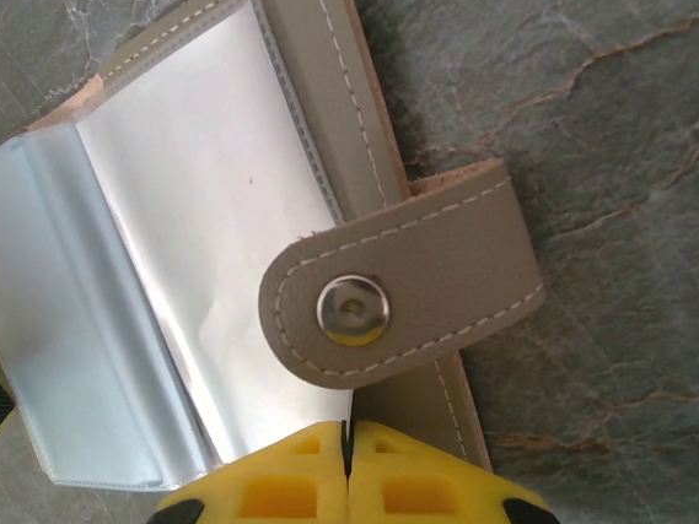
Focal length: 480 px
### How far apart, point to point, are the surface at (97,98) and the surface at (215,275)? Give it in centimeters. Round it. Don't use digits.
Five centimetres.

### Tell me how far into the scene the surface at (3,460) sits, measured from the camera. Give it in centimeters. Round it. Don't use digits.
Twenty centimetres.

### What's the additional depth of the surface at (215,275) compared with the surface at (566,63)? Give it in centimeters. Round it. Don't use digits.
Four centimetres.

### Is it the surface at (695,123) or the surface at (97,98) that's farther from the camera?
The surface at (97,98).

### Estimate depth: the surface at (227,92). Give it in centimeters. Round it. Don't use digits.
Nine centimetres.

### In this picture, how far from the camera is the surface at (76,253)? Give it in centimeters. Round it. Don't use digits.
Twelve centimetres.

